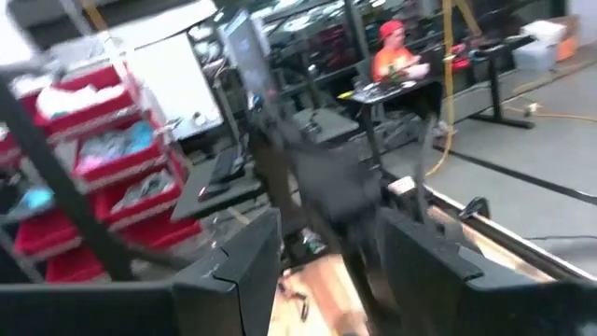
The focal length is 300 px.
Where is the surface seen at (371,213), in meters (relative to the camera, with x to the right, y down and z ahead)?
(0.056, 0.038, 0.256)

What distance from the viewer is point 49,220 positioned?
2.22 meters

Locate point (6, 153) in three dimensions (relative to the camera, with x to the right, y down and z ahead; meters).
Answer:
(-2.033, -0.100, 2.043)

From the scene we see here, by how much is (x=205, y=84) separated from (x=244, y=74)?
1826 millimetres

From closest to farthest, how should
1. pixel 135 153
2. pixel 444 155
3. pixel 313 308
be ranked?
pixel 313 308
pixel 135 153
pixel 444 155

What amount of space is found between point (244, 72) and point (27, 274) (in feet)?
7.48

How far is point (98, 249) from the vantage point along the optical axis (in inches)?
23.36

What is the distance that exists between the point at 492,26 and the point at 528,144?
2518mm

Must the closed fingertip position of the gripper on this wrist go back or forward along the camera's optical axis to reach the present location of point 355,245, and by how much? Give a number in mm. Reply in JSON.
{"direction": "forward", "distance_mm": 129}

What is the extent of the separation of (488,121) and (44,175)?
3.74m

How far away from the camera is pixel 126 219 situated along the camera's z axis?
223.1cm

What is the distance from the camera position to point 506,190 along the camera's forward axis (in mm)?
2130

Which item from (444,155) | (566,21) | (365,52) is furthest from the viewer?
(566,21)

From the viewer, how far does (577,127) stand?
258.9 cm

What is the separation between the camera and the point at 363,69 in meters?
2.99

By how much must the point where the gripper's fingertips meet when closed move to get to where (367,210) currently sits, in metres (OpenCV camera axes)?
(0.043, 0.017, 0.147)

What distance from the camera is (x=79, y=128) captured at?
6.635 ft

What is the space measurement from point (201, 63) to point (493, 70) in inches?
116.73

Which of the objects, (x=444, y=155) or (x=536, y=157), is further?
(x=444, y=155)

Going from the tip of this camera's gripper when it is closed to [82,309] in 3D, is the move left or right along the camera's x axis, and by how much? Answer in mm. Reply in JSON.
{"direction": "left", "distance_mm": 36}

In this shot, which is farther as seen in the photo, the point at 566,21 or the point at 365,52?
the point at 566,21

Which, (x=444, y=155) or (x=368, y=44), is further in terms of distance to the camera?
(x=368, y=44)

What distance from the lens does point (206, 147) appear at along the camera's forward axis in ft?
10.36

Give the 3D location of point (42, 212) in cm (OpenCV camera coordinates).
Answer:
(-191.1, 32.0, 217.5)

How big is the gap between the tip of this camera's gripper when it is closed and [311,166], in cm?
19.3

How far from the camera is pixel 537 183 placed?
209.4 cm

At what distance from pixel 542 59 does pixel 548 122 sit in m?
1.72
